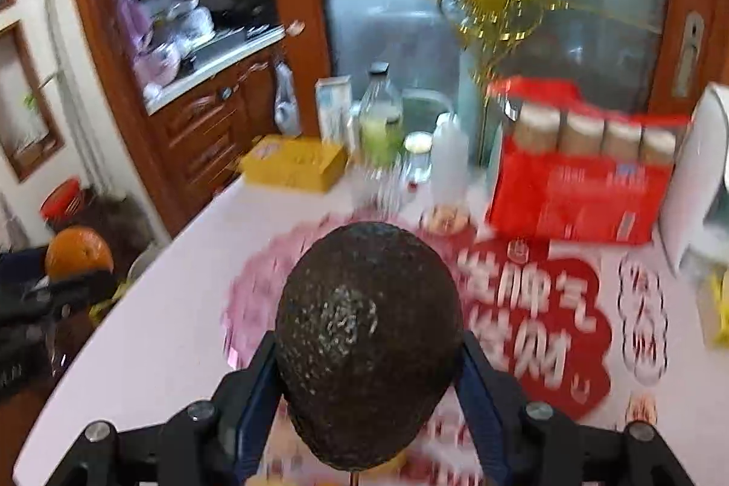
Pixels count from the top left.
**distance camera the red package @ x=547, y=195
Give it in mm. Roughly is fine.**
roughly 464 mm

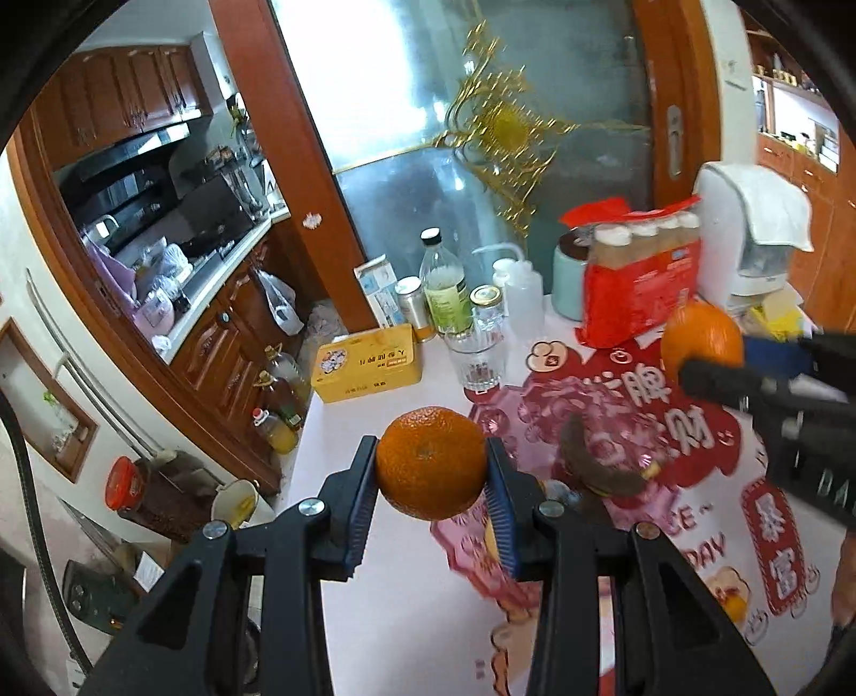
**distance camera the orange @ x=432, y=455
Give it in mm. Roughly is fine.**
roughly 99 mm

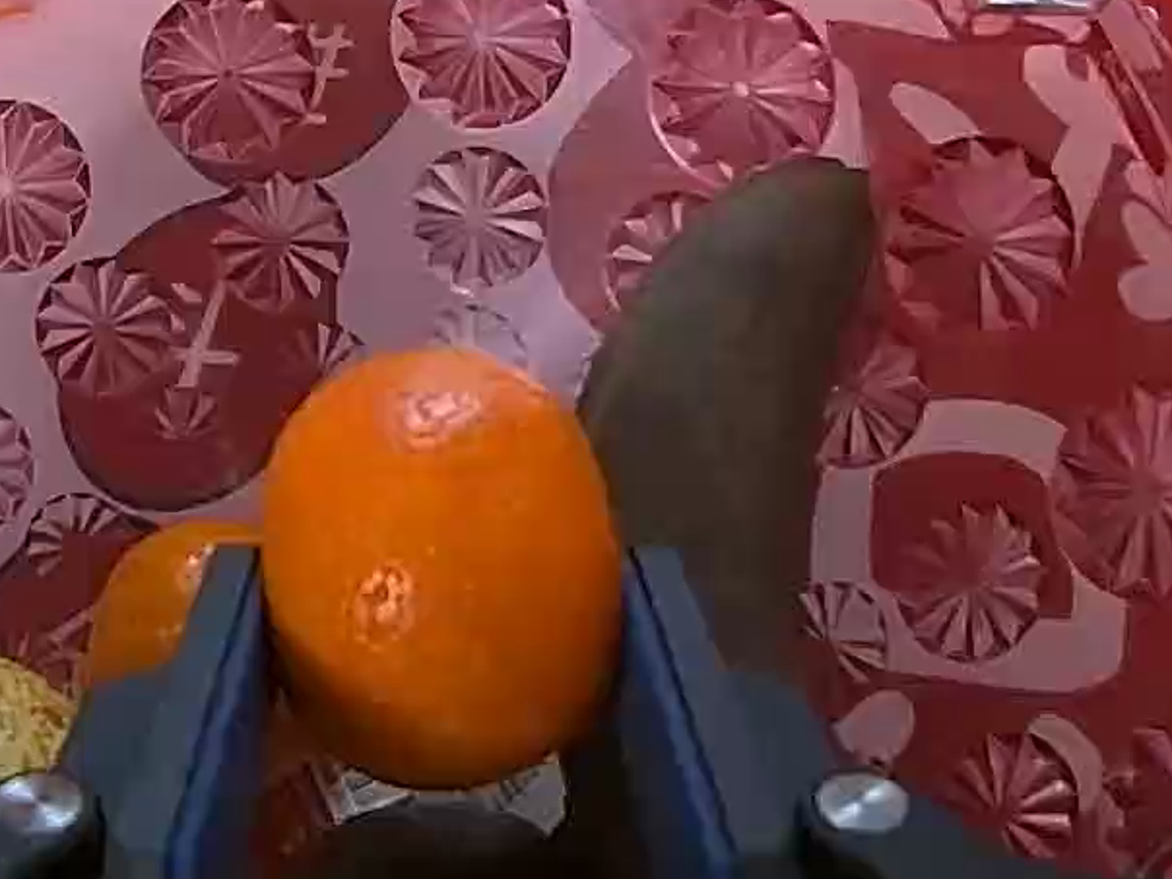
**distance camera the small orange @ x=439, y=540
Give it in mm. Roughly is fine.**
roughly 106 mm

